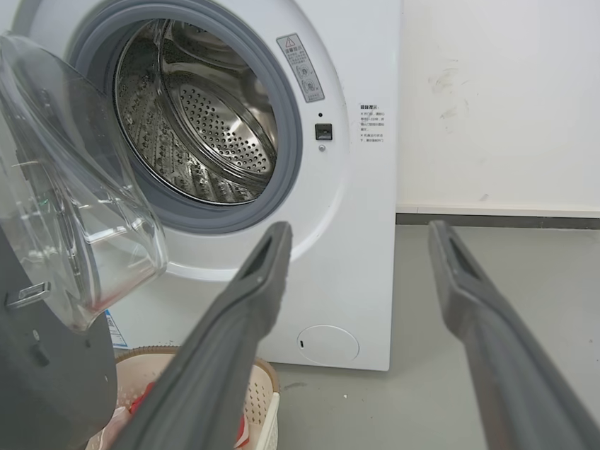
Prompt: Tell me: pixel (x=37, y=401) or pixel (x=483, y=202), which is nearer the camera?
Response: Pixel (x=37, y=401)

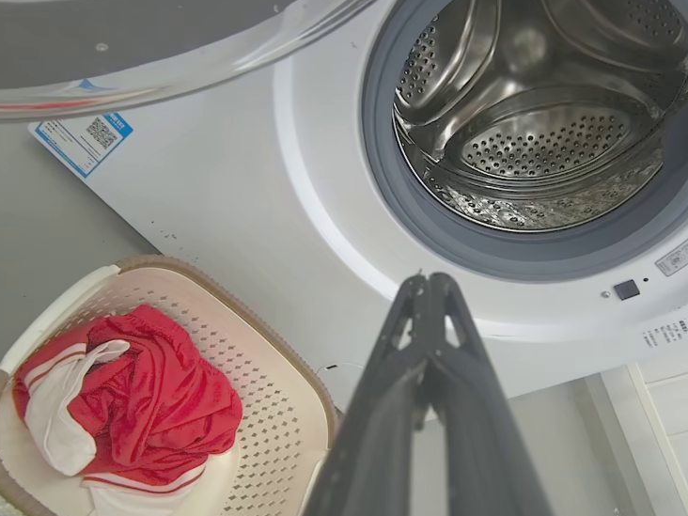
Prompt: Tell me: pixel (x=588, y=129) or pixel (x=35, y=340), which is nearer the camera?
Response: Pixel (x=35, y=340)

